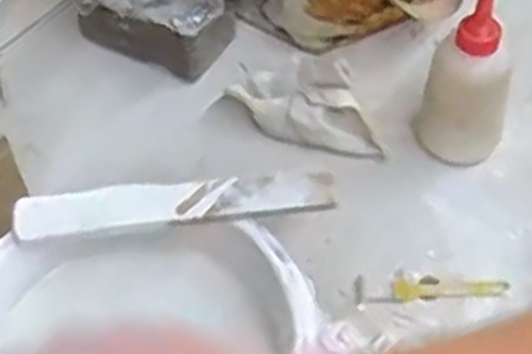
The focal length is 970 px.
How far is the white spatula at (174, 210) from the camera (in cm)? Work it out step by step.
Opposite edges: (13, 220), (333, 185)
Real size ≈ 20.4 cm
Apparent size = √((333 - 13)² + (220 - 185)²) = 322 px
Distance = focal length × real size / apparent size = 970 × 20.4 / 322 = 61.5 cm
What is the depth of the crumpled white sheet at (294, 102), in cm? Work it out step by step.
Opposite edges: (222, 95), (372, 127)
Real size ≈ 11.9 cm
Apparent size = √((372 - 222)² + (127 - 95)²) = 153 px
Distance = focal length × real size / apparent size = 970 × 11.9 / 153 = 75.4 cm
